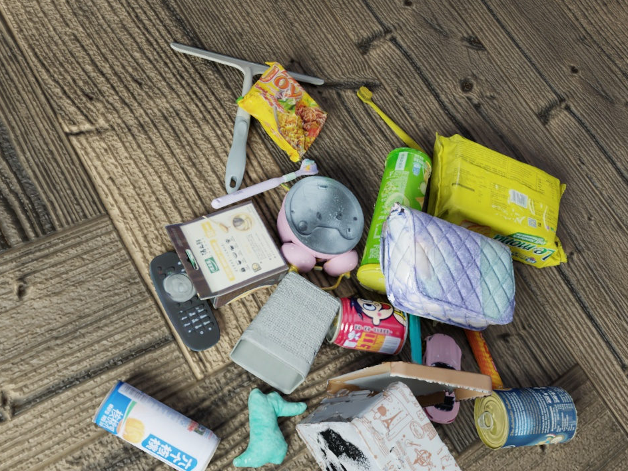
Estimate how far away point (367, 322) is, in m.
0.77
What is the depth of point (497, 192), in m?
0.91
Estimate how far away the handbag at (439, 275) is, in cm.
80.4
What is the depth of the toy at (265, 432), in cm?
73.4
